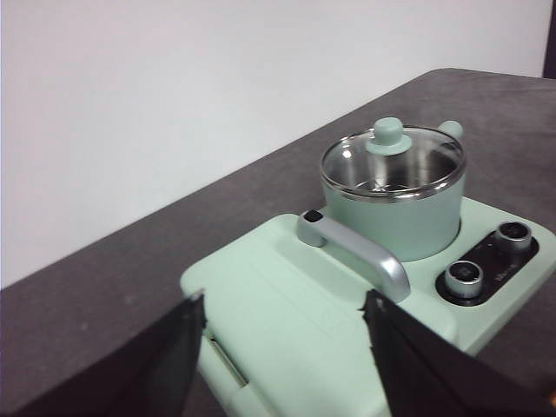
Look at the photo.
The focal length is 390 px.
the pot at (396, 197) camera distance (centimetres) = 39
end effector lateral offset to the lid at (391, 162) (centimetres; use signs: + is right) = +12
lateral move to align with the pot at (396, 197) (centimetres; use signs: + is right) = +11
the lid at (391, 162) forward separation from fingertips along the approach axis (centimetres) = 32
